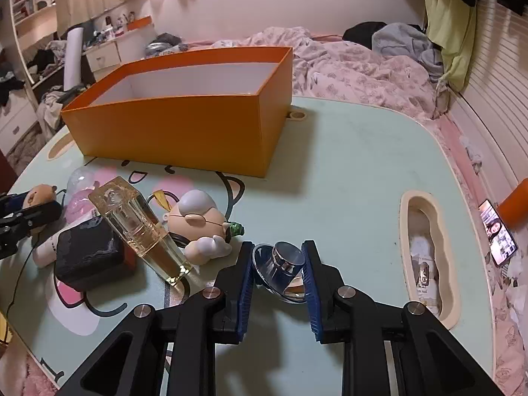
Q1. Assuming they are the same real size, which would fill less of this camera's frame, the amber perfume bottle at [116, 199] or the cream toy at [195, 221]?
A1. the cream toy

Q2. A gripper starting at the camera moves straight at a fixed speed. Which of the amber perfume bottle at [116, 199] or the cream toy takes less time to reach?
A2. the amber perfume bottle

